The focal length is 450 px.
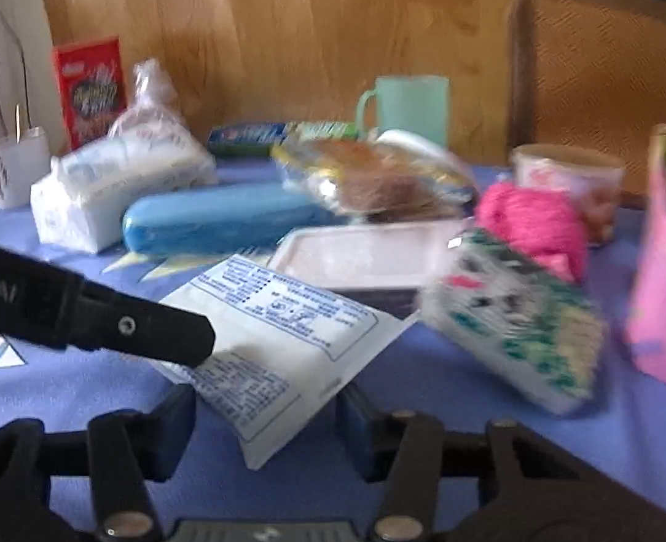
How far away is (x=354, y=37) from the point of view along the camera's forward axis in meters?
0.541

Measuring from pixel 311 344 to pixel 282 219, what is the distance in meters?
0.169

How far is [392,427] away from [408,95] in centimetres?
43.0

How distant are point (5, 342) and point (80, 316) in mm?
187

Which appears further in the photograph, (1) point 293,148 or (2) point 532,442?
(1) point 293,148

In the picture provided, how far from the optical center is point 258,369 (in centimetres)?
13.5

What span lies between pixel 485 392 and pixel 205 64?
60.6 centimetres

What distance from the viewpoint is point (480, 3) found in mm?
476

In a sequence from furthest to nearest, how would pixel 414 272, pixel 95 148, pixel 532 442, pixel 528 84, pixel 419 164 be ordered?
pixel 528 84, pixel 95 148, pixel 419 164, pixel 414 272, pixel 532 442

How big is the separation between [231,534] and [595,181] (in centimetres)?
29.9

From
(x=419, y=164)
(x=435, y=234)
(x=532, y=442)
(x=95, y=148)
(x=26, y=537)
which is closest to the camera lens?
(x=26, y=537)

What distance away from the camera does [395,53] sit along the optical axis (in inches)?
21.22

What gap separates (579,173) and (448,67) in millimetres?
328

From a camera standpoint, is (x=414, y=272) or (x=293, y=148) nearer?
(x=414, y=272)

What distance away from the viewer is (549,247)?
0.718 feet

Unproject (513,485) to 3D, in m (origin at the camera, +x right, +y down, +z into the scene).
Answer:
(0.031, 0.034, 0.066)

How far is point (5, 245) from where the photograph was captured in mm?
346

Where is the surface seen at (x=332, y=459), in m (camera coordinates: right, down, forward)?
(0.001, 0.066, 0.153)

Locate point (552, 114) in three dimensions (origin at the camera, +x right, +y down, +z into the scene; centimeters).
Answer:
(27.0, -18.5, 48.5)

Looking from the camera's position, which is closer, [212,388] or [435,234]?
[212,388]

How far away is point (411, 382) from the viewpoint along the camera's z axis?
7.29 inches

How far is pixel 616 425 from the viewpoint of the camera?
0.149m

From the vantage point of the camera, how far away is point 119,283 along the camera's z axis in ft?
0.893
